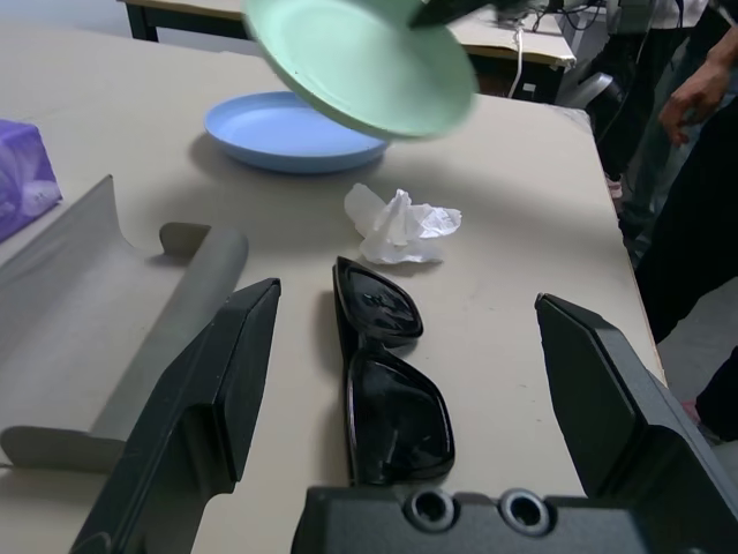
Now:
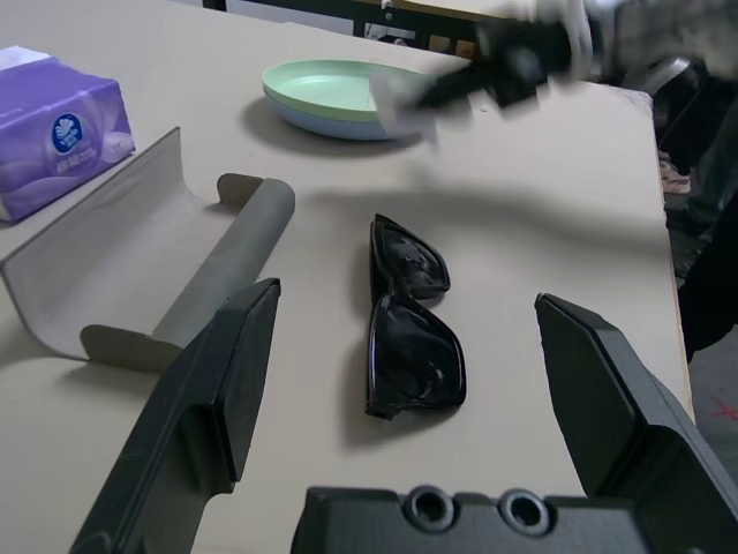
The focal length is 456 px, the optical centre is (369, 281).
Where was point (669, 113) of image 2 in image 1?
[596, 125]
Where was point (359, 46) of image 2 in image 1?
hidden
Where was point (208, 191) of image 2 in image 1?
[149, 241]
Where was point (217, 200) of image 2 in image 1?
[161, 251]
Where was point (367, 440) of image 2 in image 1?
hidden
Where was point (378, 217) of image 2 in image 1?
[340, 260]
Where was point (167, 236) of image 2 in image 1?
[106, 298]
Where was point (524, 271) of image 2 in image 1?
[495, 304]
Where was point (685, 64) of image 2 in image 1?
[609, 79]
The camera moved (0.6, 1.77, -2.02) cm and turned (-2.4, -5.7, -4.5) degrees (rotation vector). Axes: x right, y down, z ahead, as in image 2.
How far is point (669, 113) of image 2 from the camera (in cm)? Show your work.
Match in image 1: (596, 125)
Lens distortion: small
Without the rotation = (596, 125) rotated by (2.4, 5.7, 4.5) degrees = (673, 115)
Parallax in x = 673 - 669 = 4 px, too small to triangulate
Depth ~ 136.7 cm
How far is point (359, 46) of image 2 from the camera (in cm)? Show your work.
Match in image 1: hidden, so can't triangulate
Depth ~ 70.6 cm
